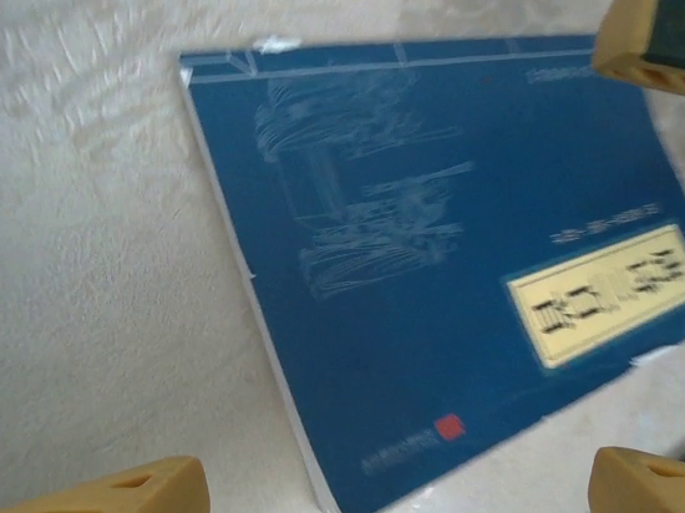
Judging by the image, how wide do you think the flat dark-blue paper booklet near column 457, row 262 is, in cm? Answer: Around 12.8 centimetres.
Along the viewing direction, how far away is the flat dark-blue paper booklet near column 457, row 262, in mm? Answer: Around 150 millimetres.
